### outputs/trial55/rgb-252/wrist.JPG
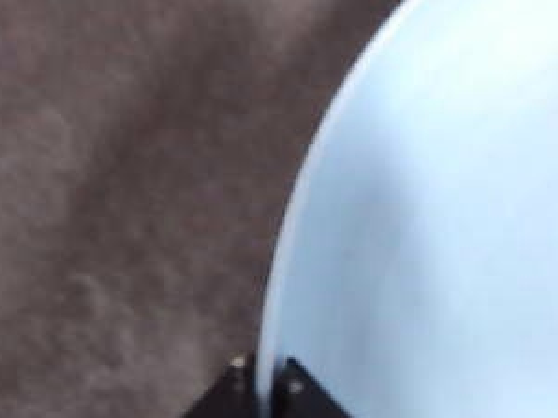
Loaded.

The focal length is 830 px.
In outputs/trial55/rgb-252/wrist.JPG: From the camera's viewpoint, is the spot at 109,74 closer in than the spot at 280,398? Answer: no
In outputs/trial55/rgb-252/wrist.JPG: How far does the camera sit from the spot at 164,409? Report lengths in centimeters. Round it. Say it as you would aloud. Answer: seventeen centimetres
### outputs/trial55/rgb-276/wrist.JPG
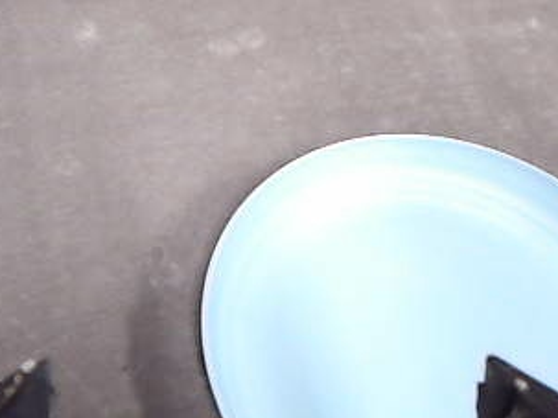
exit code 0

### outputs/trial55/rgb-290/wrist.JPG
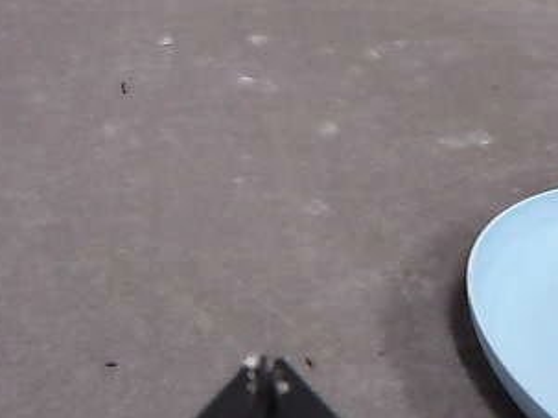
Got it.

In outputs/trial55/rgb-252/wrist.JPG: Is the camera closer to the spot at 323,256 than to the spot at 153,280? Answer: yes
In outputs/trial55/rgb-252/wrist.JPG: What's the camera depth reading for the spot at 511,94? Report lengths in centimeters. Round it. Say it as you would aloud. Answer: sixteen centimetres
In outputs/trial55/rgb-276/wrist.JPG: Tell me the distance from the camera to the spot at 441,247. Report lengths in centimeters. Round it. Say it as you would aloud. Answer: thirty-nine centimetres
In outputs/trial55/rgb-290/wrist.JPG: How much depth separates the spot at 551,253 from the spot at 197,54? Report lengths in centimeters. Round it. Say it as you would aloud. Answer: twenty centimetres
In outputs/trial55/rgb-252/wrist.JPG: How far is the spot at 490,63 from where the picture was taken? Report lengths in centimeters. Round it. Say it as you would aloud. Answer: sixteen centimetres
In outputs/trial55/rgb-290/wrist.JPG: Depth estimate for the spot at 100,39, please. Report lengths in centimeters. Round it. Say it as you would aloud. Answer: fifty-nine centimetres
